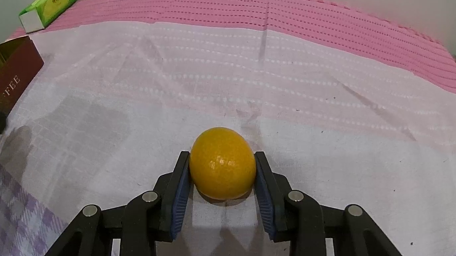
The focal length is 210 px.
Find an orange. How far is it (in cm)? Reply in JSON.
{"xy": [222, 168], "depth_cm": 9.5}
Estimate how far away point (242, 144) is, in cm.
10.5
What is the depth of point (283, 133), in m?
0.14
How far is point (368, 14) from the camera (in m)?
0.29
